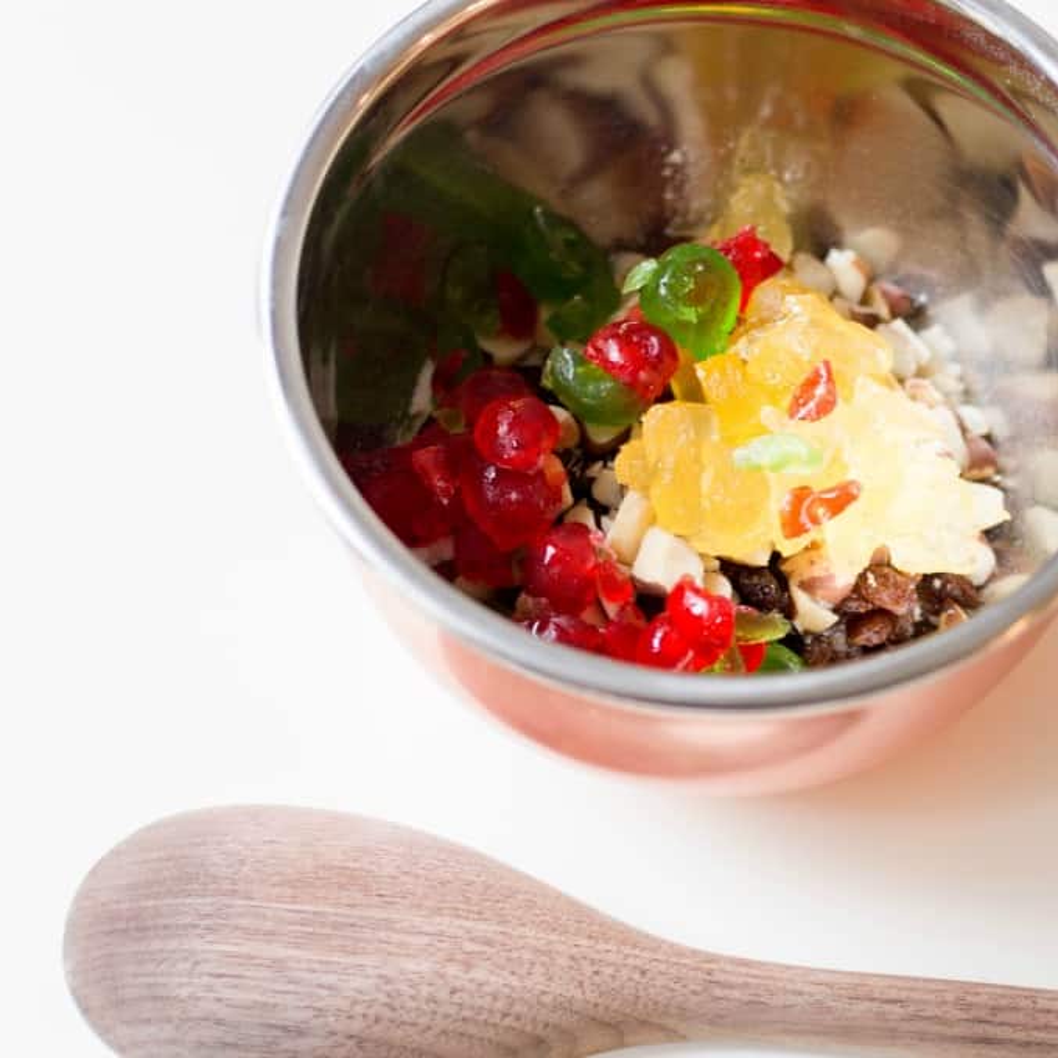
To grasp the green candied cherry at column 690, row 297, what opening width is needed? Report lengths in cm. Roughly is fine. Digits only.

2

